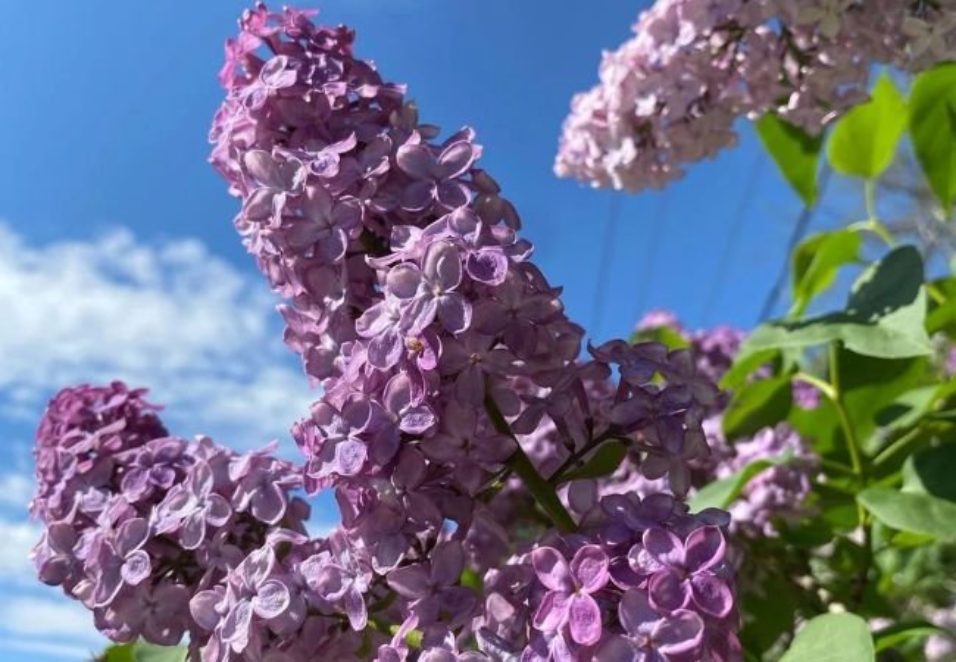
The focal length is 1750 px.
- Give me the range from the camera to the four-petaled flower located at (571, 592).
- 0.359 m.
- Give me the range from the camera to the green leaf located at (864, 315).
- 0.549 m.
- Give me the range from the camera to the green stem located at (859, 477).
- 0.606 m.
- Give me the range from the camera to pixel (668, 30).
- 0.579 m.
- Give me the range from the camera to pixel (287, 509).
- 0.416 m.
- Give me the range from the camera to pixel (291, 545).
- 0.404 m.
